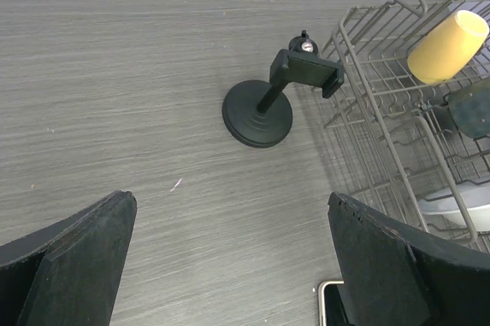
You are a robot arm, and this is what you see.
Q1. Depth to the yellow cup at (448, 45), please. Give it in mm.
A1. ~520 mm.

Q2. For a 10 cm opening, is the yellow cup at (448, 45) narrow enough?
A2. Yes.

